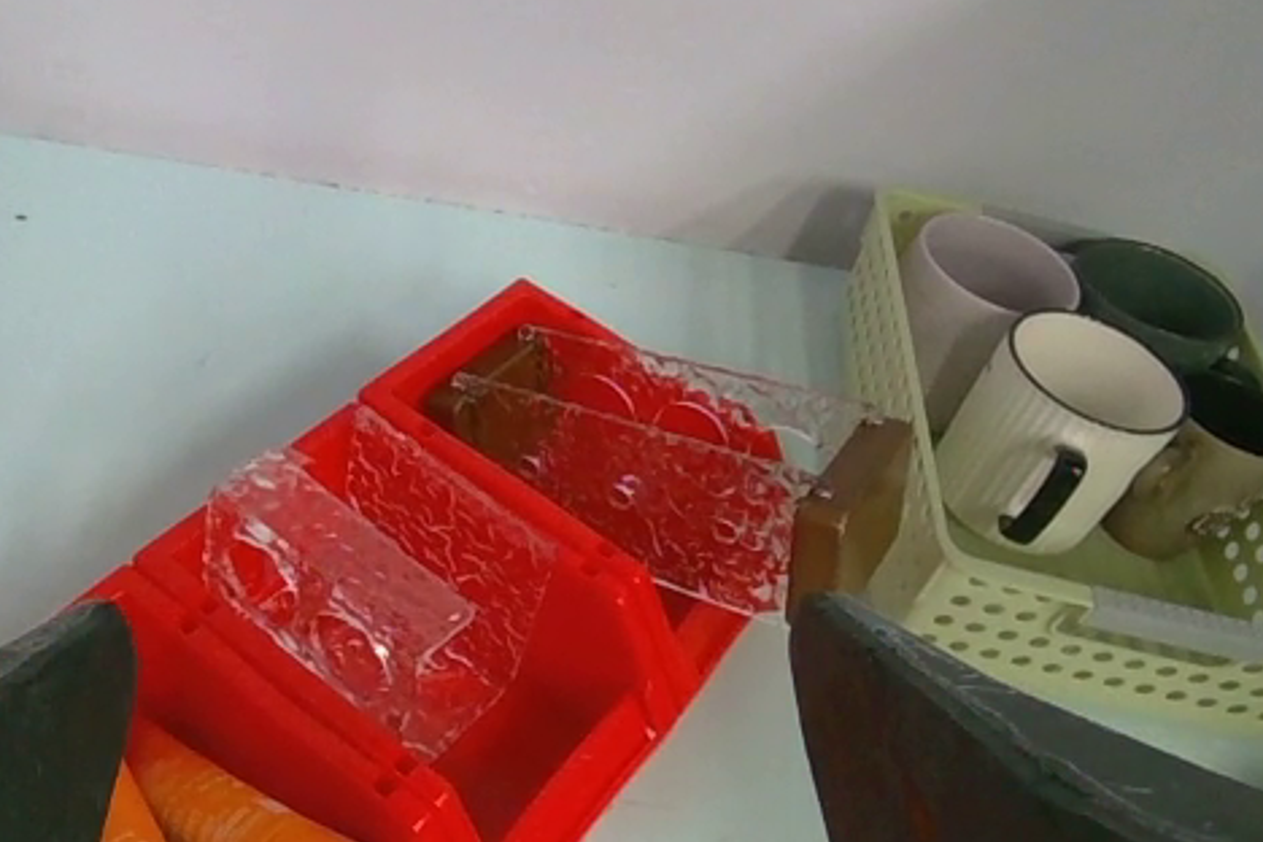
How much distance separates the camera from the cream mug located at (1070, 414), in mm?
Roughly 524 millimetres.
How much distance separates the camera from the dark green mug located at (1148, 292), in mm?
Roughly 637 millimetres.
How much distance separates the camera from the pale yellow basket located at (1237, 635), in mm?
Roughly 469 millimetres.
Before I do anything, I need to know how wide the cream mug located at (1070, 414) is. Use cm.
roughly 8.3 centimetres
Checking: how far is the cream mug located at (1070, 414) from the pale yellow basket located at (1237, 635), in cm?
Close to 11.5 centimetres.
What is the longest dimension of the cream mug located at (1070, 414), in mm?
I'd guess 121 millimetres.
